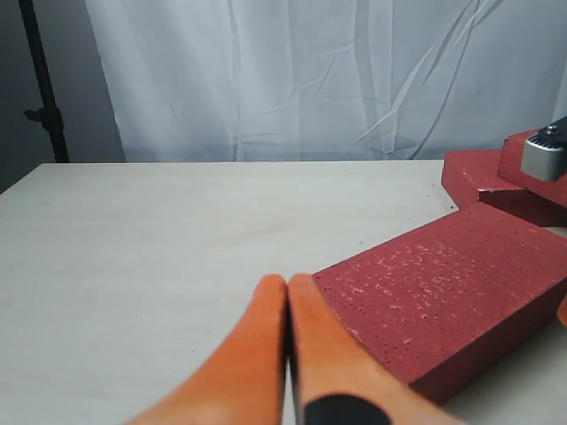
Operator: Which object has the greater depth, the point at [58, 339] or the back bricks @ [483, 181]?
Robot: back bricks @ [483, 181]
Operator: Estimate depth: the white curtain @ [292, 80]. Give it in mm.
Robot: 686
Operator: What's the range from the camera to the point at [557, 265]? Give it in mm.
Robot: 367
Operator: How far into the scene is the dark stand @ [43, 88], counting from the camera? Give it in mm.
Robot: 710
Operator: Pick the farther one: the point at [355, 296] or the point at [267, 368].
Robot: point at [355, 296]
